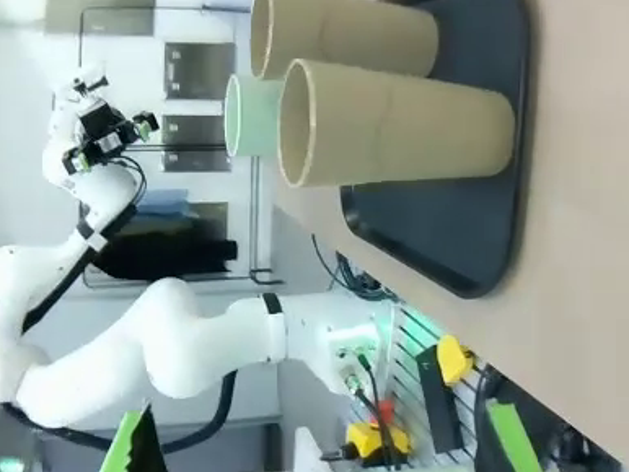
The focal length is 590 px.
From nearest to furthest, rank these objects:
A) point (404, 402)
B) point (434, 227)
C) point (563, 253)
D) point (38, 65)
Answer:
point (563, 253) → point (434, 227) → point (404, 402) → point (38, 65)

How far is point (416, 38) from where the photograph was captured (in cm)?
50.1

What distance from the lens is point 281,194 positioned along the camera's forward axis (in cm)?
105.3

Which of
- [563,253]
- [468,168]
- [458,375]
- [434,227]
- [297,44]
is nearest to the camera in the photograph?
[563,253]

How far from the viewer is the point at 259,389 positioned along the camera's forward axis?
5.156 metres

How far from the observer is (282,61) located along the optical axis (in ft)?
1.627

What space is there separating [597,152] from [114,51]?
13.809 feet

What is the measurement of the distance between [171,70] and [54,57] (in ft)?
2.882

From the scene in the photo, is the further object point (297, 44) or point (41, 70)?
point (41, 70)

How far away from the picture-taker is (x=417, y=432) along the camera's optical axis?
87.5 centimetres

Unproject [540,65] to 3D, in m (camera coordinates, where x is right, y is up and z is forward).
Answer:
(0.156, 0.119, 0.381)

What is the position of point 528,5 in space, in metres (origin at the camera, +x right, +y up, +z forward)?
(0.154, 0.166, 0.386)

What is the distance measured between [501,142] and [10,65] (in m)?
4.288

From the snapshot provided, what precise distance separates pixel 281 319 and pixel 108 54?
366.1 cm

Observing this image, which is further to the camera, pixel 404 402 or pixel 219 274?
pixel 219 274

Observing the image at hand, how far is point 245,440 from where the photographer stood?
5061 millimetres

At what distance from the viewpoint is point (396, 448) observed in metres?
0.893

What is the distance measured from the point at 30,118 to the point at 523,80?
4220 mm

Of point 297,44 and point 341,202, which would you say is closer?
point 297,44

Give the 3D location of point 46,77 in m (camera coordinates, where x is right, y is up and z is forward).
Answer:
(-1.929, 1.161, 3.895)

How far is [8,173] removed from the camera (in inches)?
154.71

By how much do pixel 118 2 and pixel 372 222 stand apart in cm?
397.7

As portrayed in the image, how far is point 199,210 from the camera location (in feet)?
14.197
